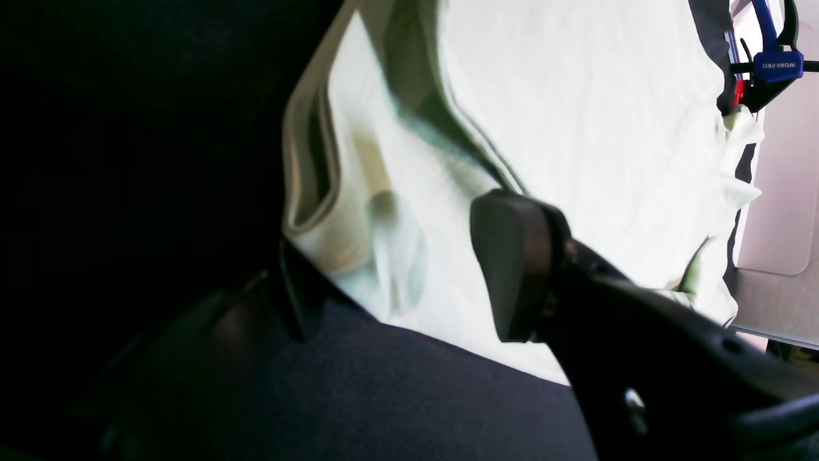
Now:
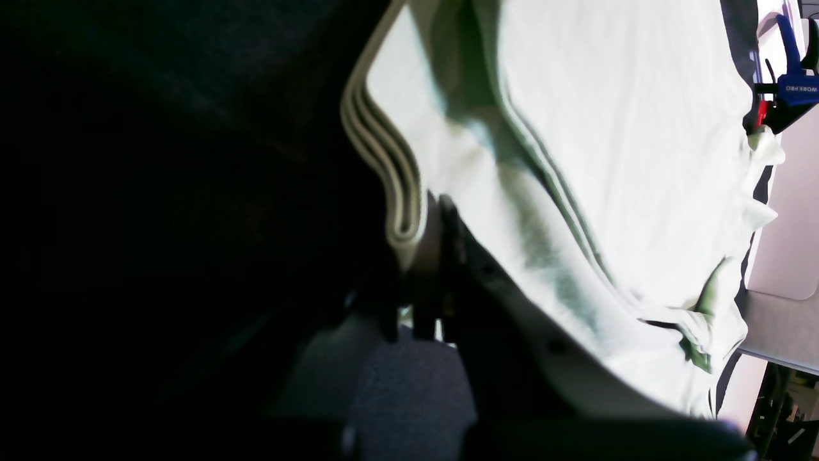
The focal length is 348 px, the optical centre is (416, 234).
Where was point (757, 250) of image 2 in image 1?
[745, 227]
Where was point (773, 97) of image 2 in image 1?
[750, 76]
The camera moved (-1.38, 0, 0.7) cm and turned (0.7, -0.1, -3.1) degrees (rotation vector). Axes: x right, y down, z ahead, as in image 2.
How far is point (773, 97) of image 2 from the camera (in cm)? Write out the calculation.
In image 1: (750, 76)
Lens distortion: too large to triangulate
Depth by eye ~ 42.0 cm
